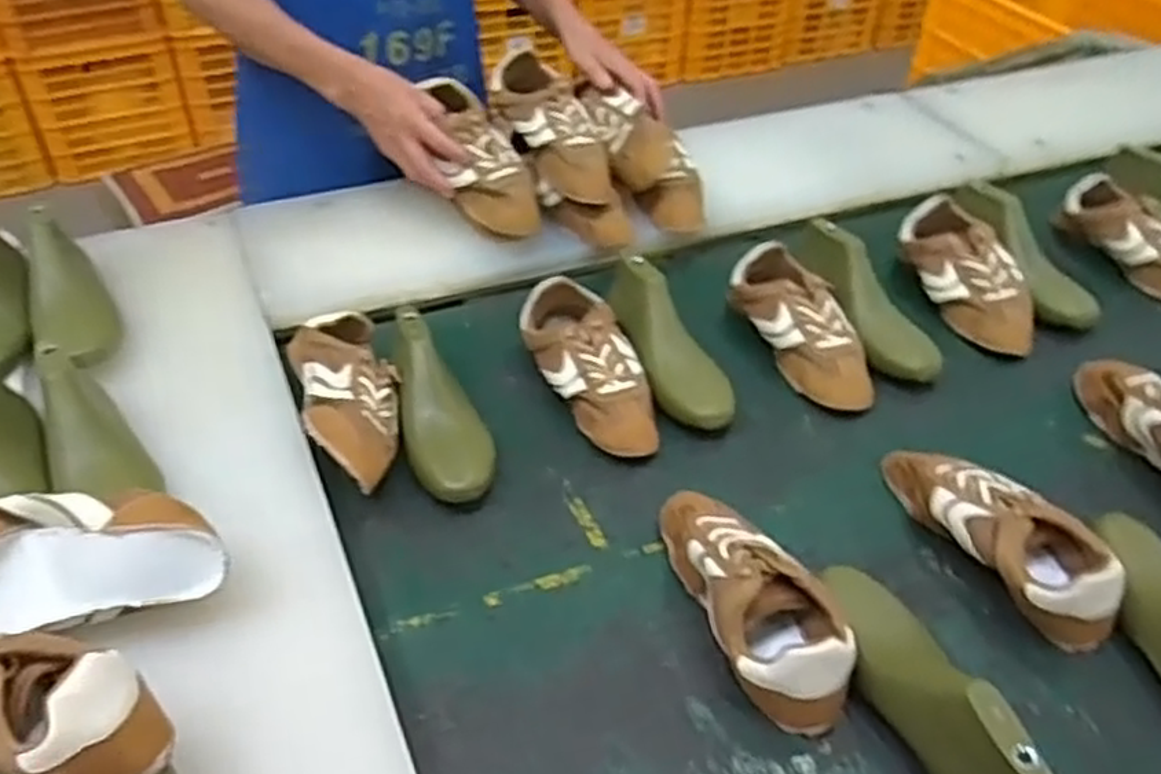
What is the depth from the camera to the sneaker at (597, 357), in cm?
97.9
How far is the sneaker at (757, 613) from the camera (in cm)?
77.0
